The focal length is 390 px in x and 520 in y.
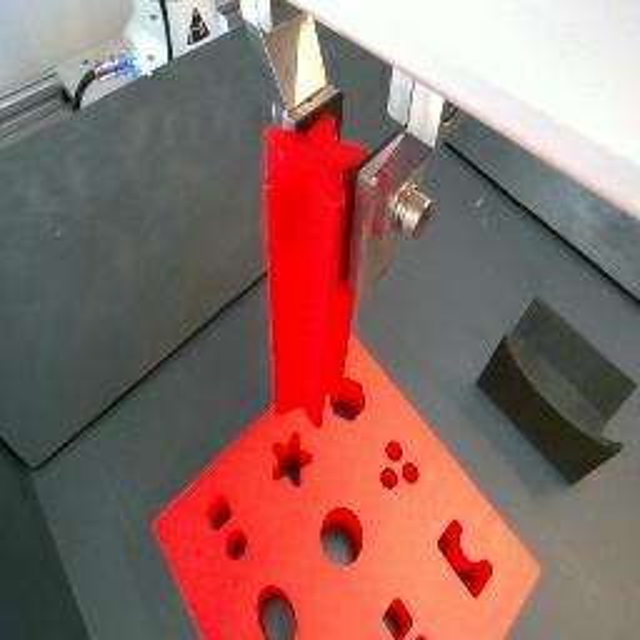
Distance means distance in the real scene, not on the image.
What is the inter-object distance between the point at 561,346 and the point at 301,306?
0.409 metres

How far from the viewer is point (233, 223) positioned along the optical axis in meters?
0.463

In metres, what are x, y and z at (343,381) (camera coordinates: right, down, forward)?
(0.031, 0.043, 0.388)

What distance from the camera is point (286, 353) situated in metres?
0.162

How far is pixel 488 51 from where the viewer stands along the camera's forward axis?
0.224 feet

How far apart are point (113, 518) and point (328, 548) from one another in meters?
0.205

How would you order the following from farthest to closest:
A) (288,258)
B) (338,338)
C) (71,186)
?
(71,186)
(338,338)
(288,258)

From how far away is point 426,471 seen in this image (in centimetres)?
34.6

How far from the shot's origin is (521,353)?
45.0 centimetres

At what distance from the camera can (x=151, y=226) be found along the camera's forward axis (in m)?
0.417

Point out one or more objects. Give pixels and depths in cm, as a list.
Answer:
- wide flat red block (421, 548): 31.8 cm

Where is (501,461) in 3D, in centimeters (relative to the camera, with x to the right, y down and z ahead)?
(19.5, 10.7, 40.2)

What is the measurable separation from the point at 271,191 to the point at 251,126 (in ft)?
1.233

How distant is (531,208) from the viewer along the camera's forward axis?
552 mm

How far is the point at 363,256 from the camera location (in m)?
0.127

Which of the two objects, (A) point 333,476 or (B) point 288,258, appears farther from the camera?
(A) point 333,476

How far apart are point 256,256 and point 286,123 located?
0.356 meters

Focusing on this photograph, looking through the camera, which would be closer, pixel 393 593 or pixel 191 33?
pixel 393 593
